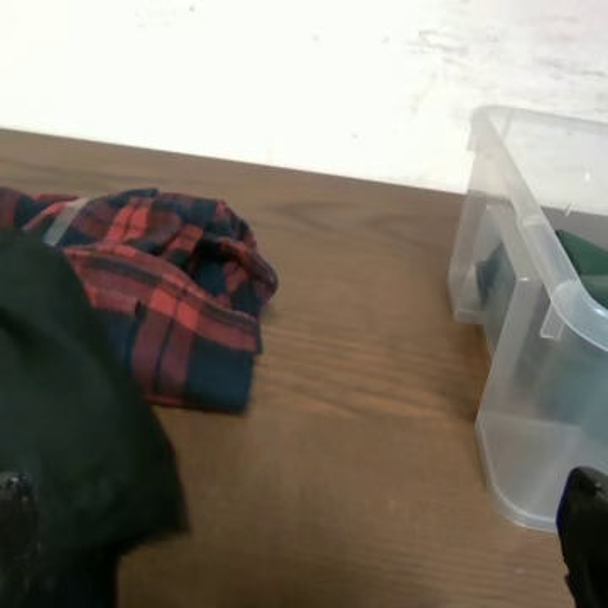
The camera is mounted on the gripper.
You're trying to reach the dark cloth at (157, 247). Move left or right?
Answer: left
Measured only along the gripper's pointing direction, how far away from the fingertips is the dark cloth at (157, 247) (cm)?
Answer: about 24.5 cm
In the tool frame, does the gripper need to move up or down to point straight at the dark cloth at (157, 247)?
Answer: down
